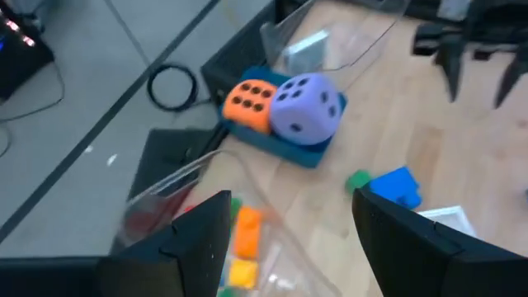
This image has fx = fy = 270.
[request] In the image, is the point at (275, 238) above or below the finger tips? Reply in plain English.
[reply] The point at (275, 238) appears below the finger tips in the image.
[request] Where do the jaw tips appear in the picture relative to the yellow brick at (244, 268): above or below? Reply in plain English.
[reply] In the picture, the jaw tips are above the yellow brick at (244, 268).
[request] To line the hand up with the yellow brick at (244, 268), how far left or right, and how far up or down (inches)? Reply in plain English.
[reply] I'd say 1.6 inches to the left and 8.4 inches down.
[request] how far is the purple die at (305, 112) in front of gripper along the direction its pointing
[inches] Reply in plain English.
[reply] Something like 10.0 inches.
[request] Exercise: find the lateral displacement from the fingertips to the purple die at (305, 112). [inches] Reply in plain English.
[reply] About 1.6 inches to the right, I think.
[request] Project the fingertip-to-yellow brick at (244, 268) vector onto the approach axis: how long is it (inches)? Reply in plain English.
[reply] About 7.2 inches along the axis.
